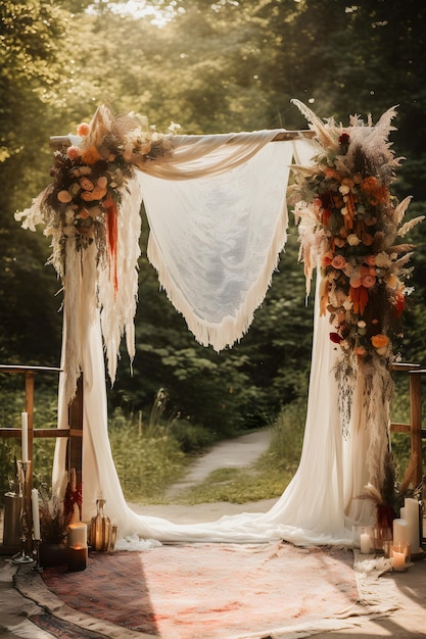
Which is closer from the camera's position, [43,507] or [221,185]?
[43,507]

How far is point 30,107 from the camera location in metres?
10.1

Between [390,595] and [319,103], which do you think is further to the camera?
[319,103]

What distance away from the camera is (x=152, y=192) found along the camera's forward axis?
5.03 meters

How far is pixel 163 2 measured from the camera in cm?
1146

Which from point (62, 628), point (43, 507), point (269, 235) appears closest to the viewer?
point (62, 628)

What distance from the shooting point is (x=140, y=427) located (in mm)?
7945

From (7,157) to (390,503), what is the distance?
7.19 meters

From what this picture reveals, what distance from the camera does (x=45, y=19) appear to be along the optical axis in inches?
399

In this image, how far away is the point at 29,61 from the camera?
32.9 feet

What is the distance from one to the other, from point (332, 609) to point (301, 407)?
540cm

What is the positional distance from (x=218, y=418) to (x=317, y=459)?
5.22 meters

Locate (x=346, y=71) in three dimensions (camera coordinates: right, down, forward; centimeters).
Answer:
(166, -308, 1061)

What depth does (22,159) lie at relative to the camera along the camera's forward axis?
1012cm

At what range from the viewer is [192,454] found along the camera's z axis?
28.5ft

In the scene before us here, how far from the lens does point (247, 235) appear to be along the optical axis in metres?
5.03

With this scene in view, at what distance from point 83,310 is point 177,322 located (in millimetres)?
5800

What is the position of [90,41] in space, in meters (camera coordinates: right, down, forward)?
(-1.56, -3.54, 10.85)

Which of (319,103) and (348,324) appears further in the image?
(319,103)

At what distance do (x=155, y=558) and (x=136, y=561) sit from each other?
0.39 feet

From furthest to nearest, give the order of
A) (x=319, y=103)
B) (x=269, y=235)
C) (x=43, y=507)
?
(x=319, y=103) → (x=269, y=235) → (x=43, y=507)

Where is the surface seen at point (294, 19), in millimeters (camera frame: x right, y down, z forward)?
(1077, -3950, 11234)

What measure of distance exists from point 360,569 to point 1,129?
7.58 meters
